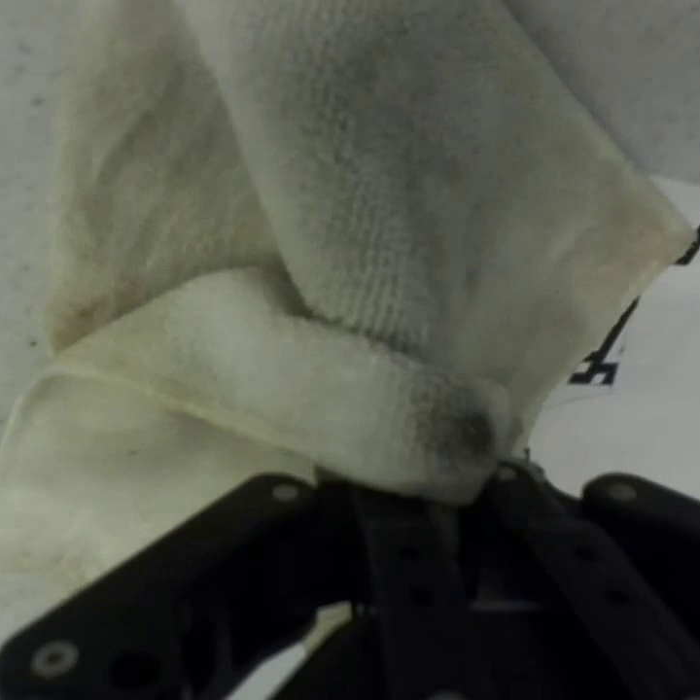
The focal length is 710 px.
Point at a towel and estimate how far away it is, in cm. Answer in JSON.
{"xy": [365, 231], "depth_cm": 14.7}
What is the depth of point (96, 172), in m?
0.17
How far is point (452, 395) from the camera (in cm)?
13.3
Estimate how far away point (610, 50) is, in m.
0.18
